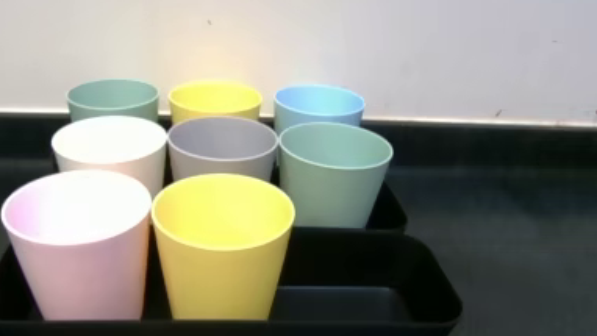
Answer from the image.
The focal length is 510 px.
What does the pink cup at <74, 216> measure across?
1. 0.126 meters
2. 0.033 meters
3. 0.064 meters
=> 3. 0.064 meters
